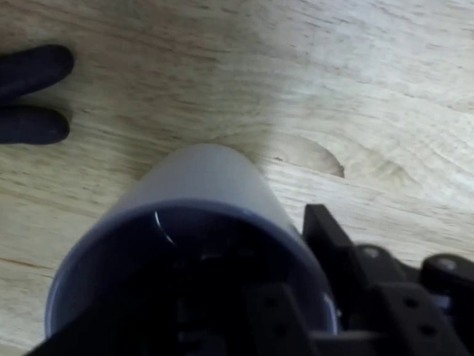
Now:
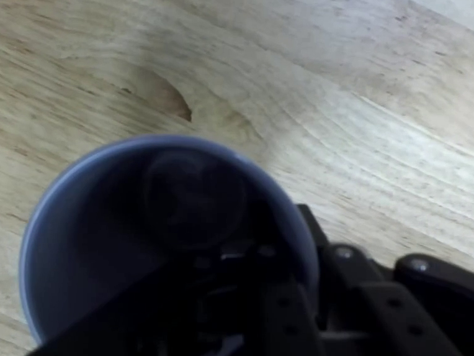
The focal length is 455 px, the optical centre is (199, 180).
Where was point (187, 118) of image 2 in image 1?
[340, 175]
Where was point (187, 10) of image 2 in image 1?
[330, 73]
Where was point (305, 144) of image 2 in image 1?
[459, 180]
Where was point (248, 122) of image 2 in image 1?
[401, 169]
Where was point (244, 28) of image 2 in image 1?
[389, 81]
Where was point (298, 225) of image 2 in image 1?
on the gripper
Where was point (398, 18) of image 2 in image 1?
out of view
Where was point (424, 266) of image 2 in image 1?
on the gripper
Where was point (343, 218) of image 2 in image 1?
out of view
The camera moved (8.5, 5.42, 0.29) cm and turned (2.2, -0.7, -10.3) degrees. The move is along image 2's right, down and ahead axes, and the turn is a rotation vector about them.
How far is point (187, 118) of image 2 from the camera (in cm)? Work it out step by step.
In image 1: (340, 175)
Lens distortion: small
With the camera's turn undone = (340, 175) rotated by (-2.2, 0.7, 10.3) degrees = (343, 218)
Shift in x = 343 − 187 = 156 px
Pixels from centre = 343 − 199 = 144 px
Depth = (focal length × move right − pixels from centre × move ahead) ÷ shift = (455 × 8.5 − 144 × 0.29) ÷ 156 = (3867.5 − 41.76) ÷ 156 = 3825.74 ÷ 156 = 24.5 cm
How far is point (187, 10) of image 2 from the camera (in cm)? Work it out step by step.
In image 1: (330, 73)
Lens distortion: small
With the camera's turn undone = (330, 73) rotated by (-2.2, 0.7, 10.3) degrees = (350, 116)
Shift in x = 350 − 187 = 163 px
Pixels from centre = 350 − 199 = 151 px
Depth = (focal length × move right − pixels from centre × move ahead) ÷ shift = (455 × 8.5 − 151 × 0.29) ÷ 163 = (3867.5 − 43.79) ÷ 163 = 3823.71 ÷ 163 = 23.5 cm
